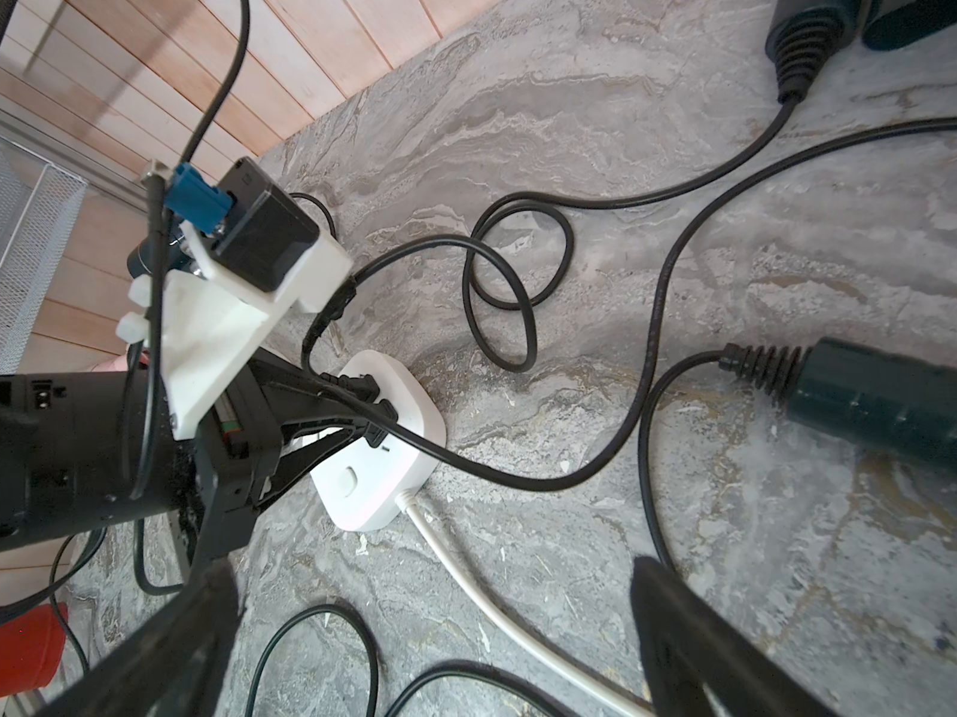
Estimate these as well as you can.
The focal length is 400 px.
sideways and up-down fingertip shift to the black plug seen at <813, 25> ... 172 mm to the right / 131 mm up
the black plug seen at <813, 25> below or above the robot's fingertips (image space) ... above
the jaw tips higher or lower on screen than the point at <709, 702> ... higher
